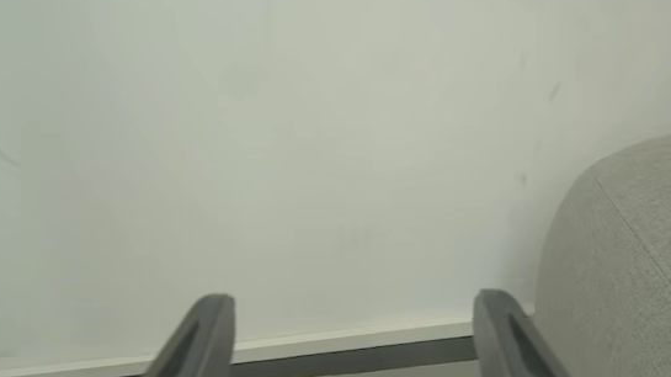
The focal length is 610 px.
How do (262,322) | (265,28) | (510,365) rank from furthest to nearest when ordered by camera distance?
(262,322) → (265,28) → (510,365)

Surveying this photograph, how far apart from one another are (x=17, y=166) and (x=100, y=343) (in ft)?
0.807

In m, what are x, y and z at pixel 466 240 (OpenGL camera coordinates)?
(0.155, -0.060, -0.704)

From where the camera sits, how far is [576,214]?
512mm

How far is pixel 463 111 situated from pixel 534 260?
20.5cm

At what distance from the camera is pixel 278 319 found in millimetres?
763

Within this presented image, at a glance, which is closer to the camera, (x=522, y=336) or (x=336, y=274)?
(x=522, y=336)

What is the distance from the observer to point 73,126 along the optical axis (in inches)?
26.59

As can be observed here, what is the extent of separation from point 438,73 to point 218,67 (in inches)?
8.74

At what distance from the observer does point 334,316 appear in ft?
2.485

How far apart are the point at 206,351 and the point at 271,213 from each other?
609mm

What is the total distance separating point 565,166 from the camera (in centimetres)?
66.1

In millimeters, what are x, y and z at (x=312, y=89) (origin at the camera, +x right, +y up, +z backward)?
(-22, 100, -646)

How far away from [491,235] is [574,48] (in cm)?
21.8

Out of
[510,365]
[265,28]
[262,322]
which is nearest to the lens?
[510,365]

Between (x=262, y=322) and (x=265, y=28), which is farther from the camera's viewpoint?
(x=262, y=322)

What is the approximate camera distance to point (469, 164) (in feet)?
2.192

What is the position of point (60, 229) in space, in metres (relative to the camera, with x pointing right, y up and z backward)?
(-0.320, -0.049, -0.726)

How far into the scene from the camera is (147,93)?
65.7cm

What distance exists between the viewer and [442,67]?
2.063 ft

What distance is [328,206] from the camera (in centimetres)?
69.7

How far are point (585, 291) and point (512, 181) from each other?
0.776 feet

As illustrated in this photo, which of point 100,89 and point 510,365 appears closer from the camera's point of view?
point 510,365
